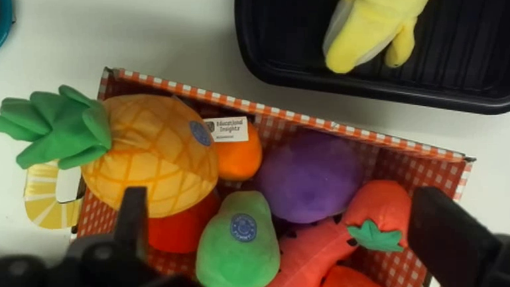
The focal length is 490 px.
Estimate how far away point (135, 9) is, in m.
0.432
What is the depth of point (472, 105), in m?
0.395
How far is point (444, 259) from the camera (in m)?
0.136
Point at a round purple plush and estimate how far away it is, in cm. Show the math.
Pixel: (310, 175)
Endpoints: (269, 204), (353, 146)
Size in pixels = sqrt((353 - 269)^2 + (204 - 146)^2) = 102 px
Physical size: about 8.4 cm
Distance from the camera = focal length * physical size / size in pixels = 490 * 8.4 / 102 = 40.4 cm
